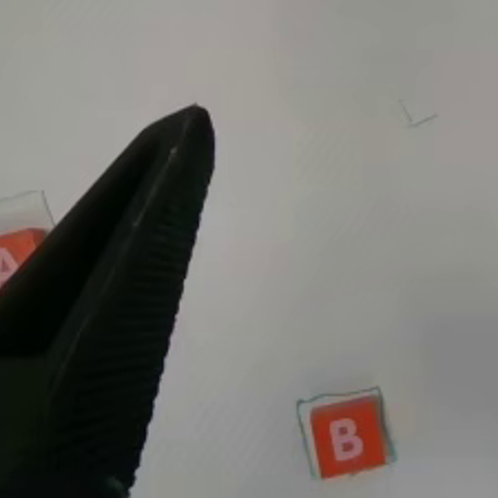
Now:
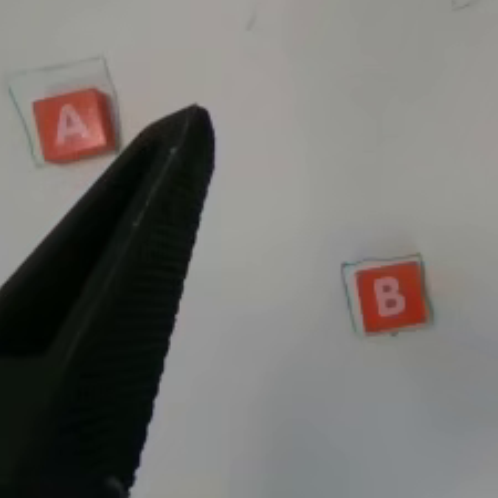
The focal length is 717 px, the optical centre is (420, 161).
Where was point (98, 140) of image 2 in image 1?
hidden
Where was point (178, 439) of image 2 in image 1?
out of view
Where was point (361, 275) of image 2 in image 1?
[317, 415]
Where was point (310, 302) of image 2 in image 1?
[264, 443]
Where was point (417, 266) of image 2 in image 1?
[375, 401]
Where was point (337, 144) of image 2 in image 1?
[290, 274]
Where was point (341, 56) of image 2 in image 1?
[293, 180]
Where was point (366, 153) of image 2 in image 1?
[320, 282]
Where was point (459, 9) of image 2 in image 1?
[415, 126]
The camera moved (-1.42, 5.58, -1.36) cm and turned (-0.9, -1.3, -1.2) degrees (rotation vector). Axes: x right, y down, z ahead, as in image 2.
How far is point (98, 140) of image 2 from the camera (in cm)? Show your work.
Match in image 1: hidden, so can't triangulate
Depth: about 33.3 cm
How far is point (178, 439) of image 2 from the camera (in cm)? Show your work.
Match in image 1: out of view, so can't triangulate
Depth: about 33.3 cm
